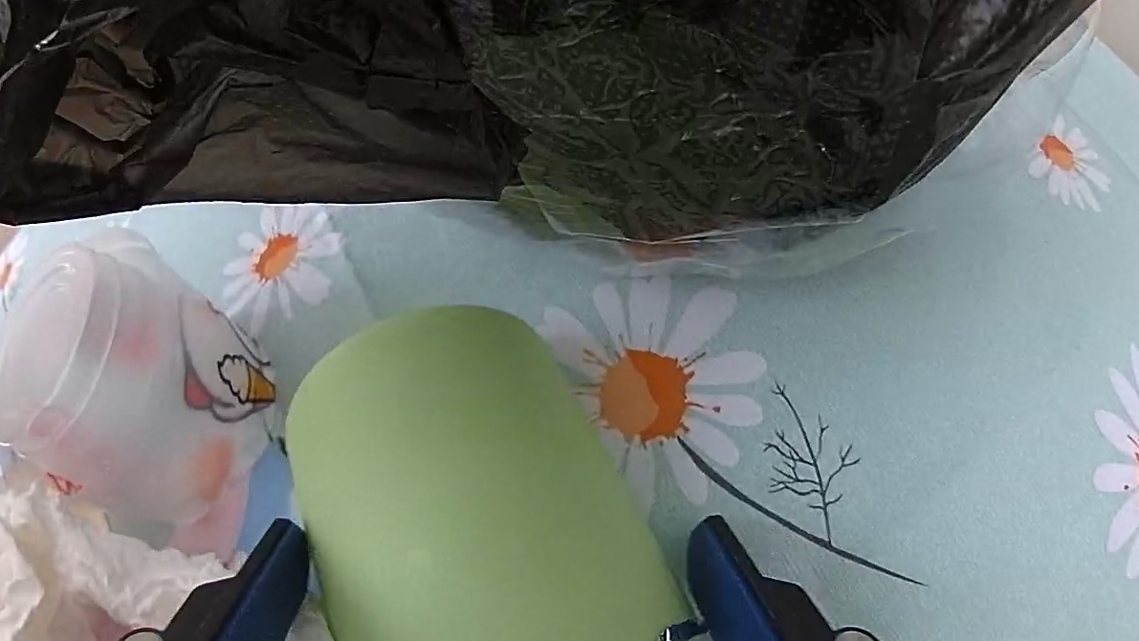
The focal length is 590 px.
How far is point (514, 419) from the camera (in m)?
0.104
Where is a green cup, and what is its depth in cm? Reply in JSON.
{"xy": [484, 547], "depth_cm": 9.0}
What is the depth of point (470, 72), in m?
0.057
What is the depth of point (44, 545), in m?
0.101
